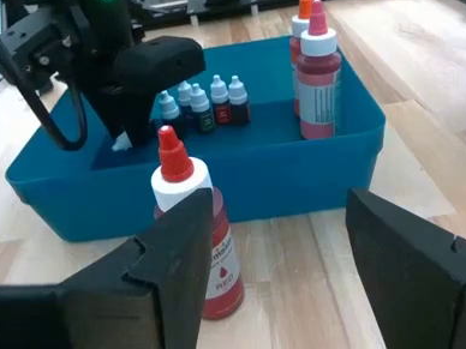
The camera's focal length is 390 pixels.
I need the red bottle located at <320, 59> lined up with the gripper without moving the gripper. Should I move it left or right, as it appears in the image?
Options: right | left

left

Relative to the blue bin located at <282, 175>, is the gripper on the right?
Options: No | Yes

No

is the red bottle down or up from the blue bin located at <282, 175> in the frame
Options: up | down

up

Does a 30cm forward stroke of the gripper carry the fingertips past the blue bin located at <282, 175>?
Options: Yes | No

Yes

